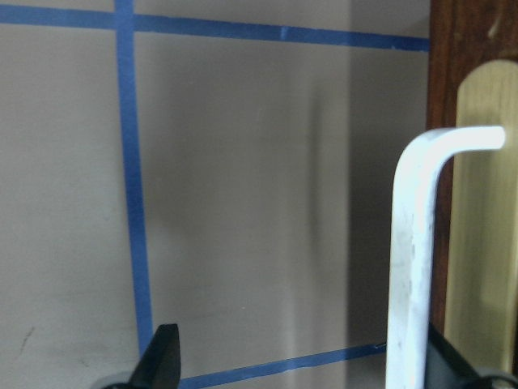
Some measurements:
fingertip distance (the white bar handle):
8.8 centimeters.
